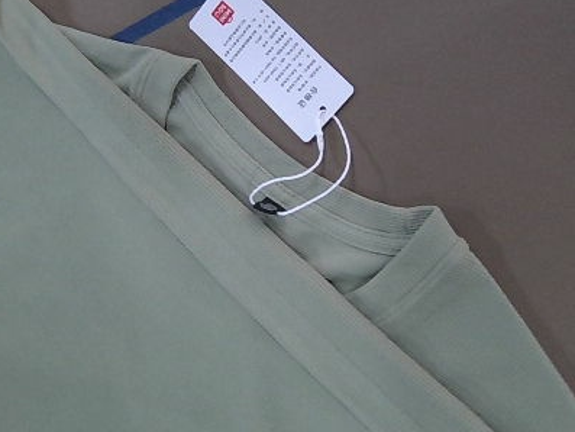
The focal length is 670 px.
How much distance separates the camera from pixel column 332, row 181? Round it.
0.37 metres.
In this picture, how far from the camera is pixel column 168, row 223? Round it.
0.40 metres.
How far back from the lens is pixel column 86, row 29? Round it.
0.40 metres.
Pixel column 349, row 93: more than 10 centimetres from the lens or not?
Yes.
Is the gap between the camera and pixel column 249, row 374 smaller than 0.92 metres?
Yes.
